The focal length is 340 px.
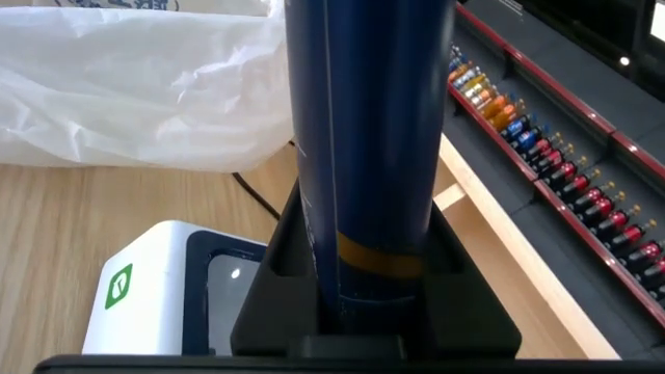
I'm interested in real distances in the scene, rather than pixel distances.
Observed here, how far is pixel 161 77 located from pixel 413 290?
16.1 cm

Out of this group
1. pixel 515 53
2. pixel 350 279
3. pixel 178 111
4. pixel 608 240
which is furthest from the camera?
pixel 515 53

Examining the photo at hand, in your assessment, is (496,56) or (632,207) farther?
(496,56)

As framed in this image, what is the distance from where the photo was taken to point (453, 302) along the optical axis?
0.07m

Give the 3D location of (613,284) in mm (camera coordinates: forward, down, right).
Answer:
(1563, 457, 1303)

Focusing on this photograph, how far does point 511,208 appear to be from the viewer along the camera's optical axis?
1932 millimetres

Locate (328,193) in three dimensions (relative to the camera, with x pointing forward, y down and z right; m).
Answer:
(0.061, 0.001, 0.000)

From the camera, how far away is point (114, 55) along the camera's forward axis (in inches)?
6.13

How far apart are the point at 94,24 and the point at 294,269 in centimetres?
14.7

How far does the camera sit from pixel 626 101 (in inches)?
73.00

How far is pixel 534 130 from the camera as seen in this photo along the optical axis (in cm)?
194.6

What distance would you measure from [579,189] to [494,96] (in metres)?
0.79

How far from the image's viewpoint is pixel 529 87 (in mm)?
2097

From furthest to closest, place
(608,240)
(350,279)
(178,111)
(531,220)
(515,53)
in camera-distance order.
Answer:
(515,53), (531,220), (608,240), (178,111), (350,279)

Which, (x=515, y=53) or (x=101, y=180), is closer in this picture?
(x=101, y=180)

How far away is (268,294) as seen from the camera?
7.0 cm

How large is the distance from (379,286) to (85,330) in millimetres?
155

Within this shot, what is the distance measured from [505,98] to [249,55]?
232.0 cm

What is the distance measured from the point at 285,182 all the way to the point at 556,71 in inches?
92.57

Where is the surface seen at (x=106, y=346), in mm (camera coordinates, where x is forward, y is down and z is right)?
(134, 64, -89)

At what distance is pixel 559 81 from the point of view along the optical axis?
81.61 inches

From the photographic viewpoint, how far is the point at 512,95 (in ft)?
7.03

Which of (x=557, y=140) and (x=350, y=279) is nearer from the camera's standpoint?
(x=350, y=279)
